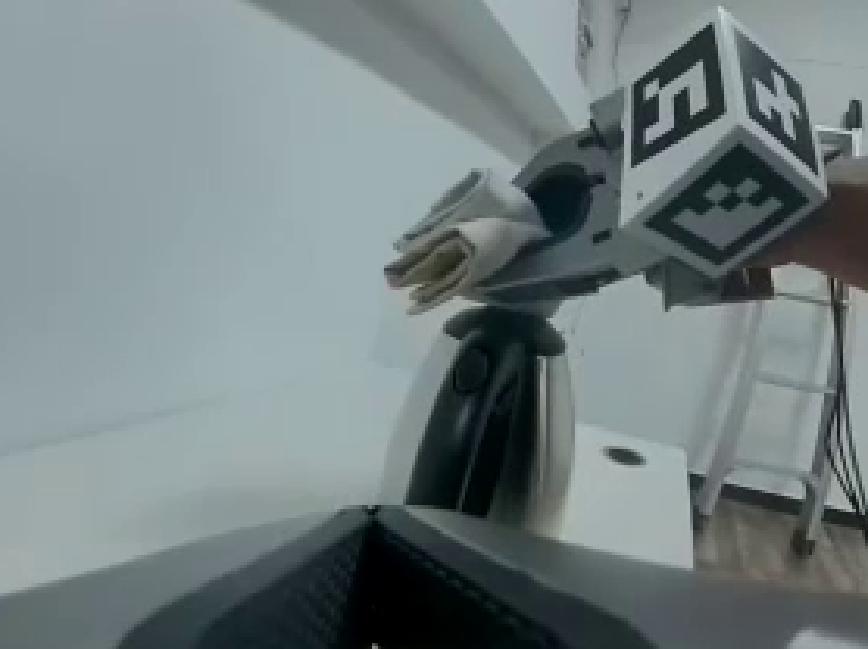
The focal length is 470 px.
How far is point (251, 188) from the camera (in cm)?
59.8
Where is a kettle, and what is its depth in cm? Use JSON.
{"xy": [485, 422], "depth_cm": 25.4}
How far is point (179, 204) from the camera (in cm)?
51.5
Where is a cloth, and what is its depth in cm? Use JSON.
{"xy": [485, 219], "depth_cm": 25.4}
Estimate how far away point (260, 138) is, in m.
0.591
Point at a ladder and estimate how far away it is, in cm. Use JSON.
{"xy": [797, 385], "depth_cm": 165.3}
